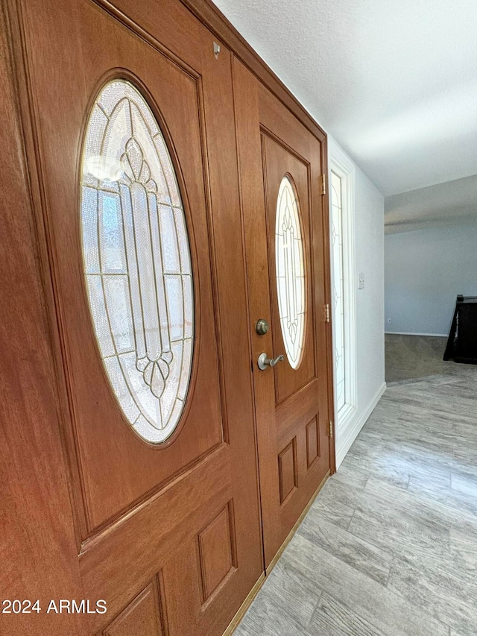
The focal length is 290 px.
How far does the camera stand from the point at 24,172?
1.81 ft

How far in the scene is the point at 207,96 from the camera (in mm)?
955

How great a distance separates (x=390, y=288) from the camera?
720cm

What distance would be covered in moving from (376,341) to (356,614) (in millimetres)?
2421

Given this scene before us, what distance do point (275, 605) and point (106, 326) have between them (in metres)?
1.44

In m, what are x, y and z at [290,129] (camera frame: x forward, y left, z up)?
(1.46, -0.26, 0.96)

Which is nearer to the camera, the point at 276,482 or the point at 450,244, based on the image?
the point at 276,482

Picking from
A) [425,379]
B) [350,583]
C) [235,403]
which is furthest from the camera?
[425,379]

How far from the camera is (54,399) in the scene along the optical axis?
596 mm

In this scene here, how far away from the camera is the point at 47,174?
589 millimetres

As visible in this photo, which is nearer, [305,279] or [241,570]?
[241,570]

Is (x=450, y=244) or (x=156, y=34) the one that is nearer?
(x=156, y=34)

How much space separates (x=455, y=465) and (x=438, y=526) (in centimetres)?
69

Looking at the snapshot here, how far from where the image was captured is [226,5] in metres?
0.97

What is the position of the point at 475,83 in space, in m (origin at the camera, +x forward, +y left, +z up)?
(1.46, -1.21, 1.20)

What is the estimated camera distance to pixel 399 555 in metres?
1.46

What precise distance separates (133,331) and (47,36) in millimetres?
647

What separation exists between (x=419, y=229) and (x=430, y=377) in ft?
13.4

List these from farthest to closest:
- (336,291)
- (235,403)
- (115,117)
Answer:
(336,291), (235,403), (115,117)

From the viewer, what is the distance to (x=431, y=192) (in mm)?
3756

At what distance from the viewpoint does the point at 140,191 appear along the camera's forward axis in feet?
2.57

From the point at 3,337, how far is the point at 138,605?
82cm

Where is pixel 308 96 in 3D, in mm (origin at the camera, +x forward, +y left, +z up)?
(1493, -368, 1158)
